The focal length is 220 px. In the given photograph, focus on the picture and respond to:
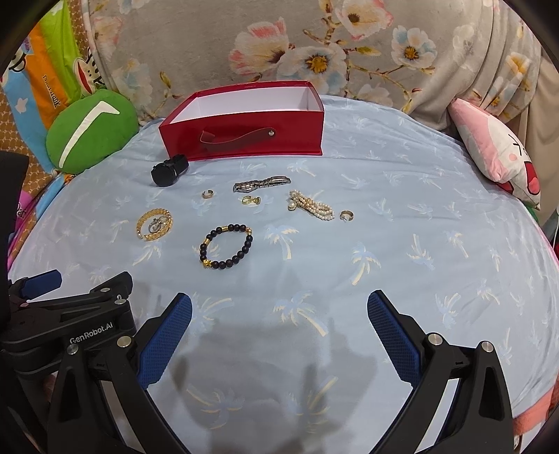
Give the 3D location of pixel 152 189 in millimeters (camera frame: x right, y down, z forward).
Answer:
(-235, -82, 340)

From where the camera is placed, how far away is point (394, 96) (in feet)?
1.768

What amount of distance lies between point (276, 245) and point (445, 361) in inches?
8.41

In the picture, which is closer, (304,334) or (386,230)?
(304,334)

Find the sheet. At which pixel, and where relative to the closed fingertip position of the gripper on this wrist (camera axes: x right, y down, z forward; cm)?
(419,244), offset (18.4, -2.3, 11.8)

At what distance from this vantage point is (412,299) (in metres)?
0.195

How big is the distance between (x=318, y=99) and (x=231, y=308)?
1.373ft

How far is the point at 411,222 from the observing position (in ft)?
0.904

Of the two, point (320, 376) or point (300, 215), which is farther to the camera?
point (300, 215)

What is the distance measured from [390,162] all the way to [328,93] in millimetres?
364

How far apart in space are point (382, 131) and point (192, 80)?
1.932ft

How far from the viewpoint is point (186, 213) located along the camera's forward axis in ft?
0.960

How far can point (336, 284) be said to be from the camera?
215 mm

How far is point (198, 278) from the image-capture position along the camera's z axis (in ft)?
0.724

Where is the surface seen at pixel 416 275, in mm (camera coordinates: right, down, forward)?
(158, 48, 215)

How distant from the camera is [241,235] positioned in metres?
0.262

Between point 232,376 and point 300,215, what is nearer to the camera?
point 232,376

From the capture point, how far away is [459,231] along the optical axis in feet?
0.863
